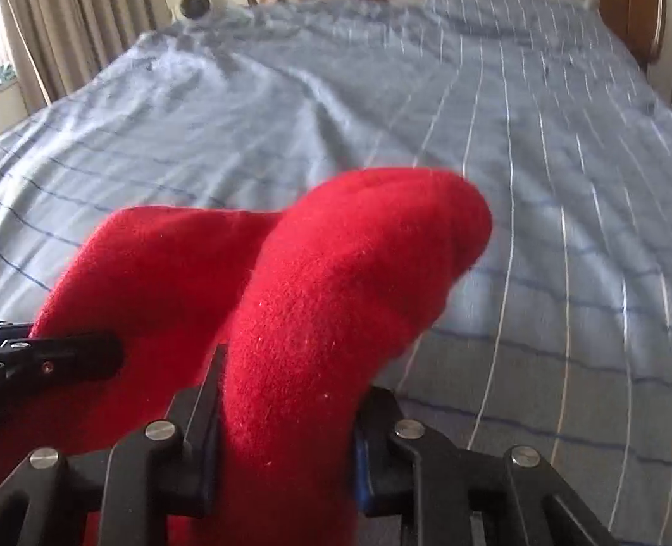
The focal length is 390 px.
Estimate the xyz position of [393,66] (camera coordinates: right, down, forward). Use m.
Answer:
(0.113, -0.362, 0.619)

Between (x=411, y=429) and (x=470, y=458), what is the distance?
0.052 ft

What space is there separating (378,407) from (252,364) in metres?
0.033

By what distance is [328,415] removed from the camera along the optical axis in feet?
0.278

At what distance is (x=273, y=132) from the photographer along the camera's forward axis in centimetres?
41.9

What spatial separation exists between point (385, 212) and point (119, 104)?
67.2 centimetres

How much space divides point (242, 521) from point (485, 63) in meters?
0.793

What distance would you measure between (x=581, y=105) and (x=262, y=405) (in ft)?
2.136

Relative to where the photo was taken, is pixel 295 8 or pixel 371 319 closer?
pixel 371 319

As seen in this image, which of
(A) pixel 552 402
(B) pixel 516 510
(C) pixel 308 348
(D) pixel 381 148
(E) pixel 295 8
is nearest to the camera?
(B) pixel 516 510

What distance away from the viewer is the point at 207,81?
1.989ft

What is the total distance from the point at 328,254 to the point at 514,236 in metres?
0.201

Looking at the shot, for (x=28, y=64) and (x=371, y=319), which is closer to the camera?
(x=371, y=319)

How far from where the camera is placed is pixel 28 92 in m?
1.238

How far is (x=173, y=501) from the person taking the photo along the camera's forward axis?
0.204 feet

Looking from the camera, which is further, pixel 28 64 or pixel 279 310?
pixel 28 64

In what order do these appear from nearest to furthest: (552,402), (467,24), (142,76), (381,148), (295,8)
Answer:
(552,402)
(381,148)
(142,76)
(467,24)
(295,8)

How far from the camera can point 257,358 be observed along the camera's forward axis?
0.294ft

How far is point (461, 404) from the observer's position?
0.175 meters

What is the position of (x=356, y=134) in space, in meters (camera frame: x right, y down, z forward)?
(0.024, -0.145, 0.392)

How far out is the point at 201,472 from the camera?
6.9 centimetres

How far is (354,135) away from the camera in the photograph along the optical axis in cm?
39.2

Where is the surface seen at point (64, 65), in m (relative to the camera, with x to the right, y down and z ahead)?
(-1.277, -1.009, 1.339)
